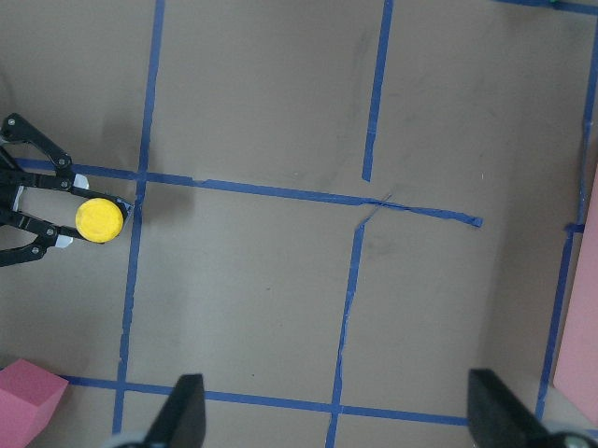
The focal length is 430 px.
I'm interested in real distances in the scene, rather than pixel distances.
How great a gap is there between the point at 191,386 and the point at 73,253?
405 millimetres

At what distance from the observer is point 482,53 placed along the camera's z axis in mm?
468

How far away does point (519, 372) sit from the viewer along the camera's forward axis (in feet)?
1.644

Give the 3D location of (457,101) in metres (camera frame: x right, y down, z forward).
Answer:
(0.171, -0.135, 0.472)

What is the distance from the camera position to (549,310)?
1.626 ft

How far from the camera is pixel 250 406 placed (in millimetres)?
497

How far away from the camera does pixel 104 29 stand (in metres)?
0.458

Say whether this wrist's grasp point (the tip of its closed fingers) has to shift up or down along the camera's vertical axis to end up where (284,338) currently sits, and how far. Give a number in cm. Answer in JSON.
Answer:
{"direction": "down", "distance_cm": 7.0}

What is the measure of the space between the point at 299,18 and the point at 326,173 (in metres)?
0.167

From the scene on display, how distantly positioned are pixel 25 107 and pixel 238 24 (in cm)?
24.5

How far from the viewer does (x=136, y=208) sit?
47.5cm

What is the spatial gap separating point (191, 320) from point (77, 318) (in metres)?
0.127

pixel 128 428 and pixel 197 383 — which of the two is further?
pixel 128 428

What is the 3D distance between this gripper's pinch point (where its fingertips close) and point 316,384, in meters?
0.358

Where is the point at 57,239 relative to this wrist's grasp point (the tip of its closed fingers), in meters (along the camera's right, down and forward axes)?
(-0.223, -0.046, 0.215)

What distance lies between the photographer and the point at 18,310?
482 millimetres

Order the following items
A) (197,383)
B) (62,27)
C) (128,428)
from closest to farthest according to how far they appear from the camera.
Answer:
(197,383), (62,27), (128,428)

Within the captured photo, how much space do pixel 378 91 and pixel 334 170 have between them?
0.317 feet

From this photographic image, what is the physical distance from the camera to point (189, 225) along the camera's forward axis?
0.478m

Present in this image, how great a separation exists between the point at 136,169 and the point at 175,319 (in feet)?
0.562

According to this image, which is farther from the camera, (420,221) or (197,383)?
(420,221)

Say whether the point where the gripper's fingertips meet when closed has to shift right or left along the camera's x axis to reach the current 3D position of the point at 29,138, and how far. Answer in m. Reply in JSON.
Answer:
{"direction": "left", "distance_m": 0.235}

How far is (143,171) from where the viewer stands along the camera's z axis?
1.546ft

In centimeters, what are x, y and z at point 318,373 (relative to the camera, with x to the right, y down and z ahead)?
(2.0, 17.0, 49.6)

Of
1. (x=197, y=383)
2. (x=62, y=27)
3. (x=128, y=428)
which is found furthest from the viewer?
(x=128, y=428)

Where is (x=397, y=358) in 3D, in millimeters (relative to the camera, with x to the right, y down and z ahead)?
(111, 153, 496)

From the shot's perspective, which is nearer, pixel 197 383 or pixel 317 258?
pixel 197 383
